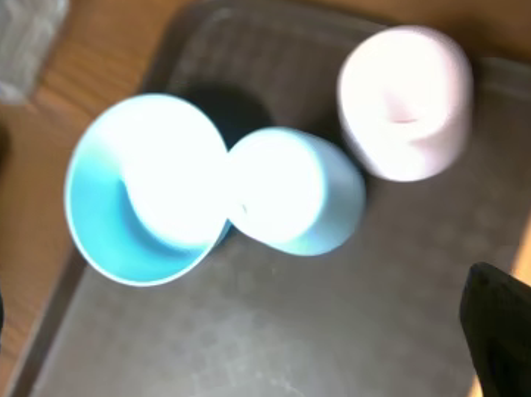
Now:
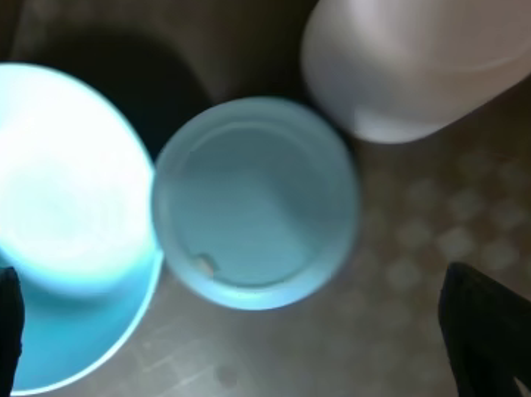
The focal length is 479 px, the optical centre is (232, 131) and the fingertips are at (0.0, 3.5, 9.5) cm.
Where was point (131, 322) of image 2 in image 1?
[201, 254]
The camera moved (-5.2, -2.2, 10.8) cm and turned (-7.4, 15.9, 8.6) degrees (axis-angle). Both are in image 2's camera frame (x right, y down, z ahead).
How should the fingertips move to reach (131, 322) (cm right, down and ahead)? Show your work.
In image 1: (201, 254)
Lens distortion: small
Without the rotation = (201, 254) rotated by (7.4, -15.9, -8.6) degrees = (80, 208)
Disparity in y = 208 − 322 = -114 px
Pixels from centre = 208 − 131 = 77 px
Depth = (focal length × move down − pixels from centre × move ahead) ÷ disparity = (479 × (-2.2) − 77 × 10.8) ÷ (-114) = (-1053.8 − 831.6) ÷ (-114) = -1885.4 ÷ (-114) = 16.5 cm
Right of the camera = (x − centre x) × depth ÷ focal length = (131 − 232) × 16.5 ÷ 479 = -3.5 cm
Down from the camera = (y − centre y) × depth ÷ focal length = (322 − 131) × 16.5 ÷ 479 = 6.6 cm
Offset = (right, down, depth) − fingertips = (-3.5, 6.6, 16.5) − (0.0, 3.5, 9.5) = (-3.5, 3.1, 7.0) cm
Between the fingers? no
